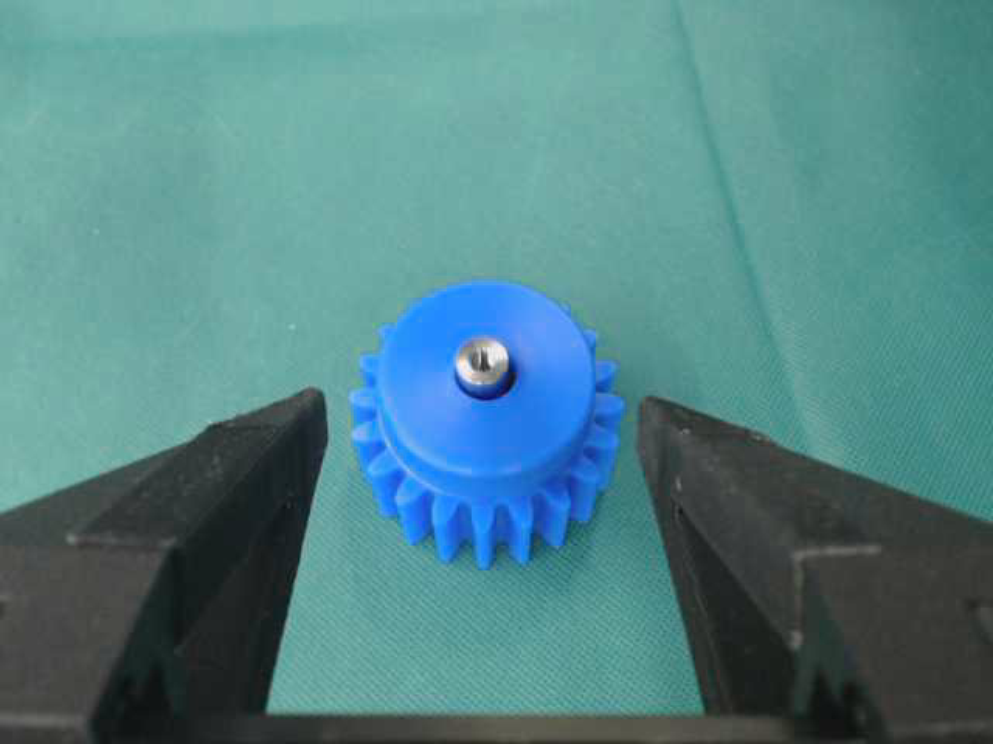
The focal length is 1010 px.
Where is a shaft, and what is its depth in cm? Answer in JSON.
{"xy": [483, 363], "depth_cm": 22.2}
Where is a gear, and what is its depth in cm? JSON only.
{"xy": [483, 442], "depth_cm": 21.7}
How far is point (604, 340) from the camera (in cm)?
27.9
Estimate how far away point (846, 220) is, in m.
0.297
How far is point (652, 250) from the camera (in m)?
0.292
